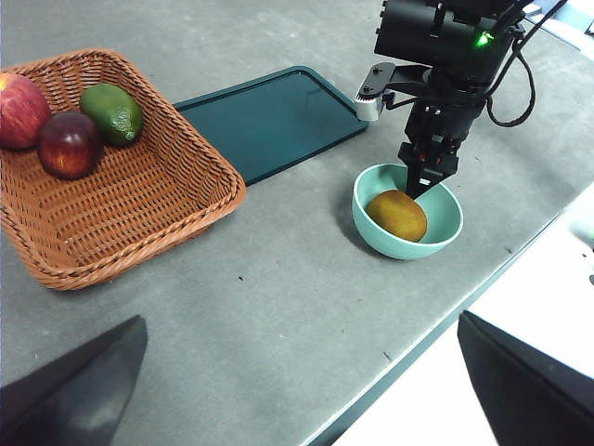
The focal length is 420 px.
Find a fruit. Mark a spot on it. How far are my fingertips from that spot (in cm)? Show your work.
Where the fingertips would meet: pixel (307, 324), depth ≈ 12.3 cm
Fruit: pixel (25, 111), depth ≈ 42.1 cm
Forward = object depth − fingertip depth = 42.1 − 12.3 = 29.8 cm
Right of the fingertips ≈ -27.8 cm
Down from the fingertips ≈ -14.0 cm
Straight-line distance = √(forward² + right² + down²) = √(29.8² + (-27.8)² + (-14.0)²) = 43.1 cm
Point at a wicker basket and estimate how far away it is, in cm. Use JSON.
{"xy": [155, 190], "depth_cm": 46.0}
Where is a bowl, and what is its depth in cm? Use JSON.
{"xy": [438, 202], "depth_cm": 47.8}
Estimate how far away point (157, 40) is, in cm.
65.9
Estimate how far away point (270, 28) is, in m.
0.74
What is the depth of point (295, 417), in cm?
34.8
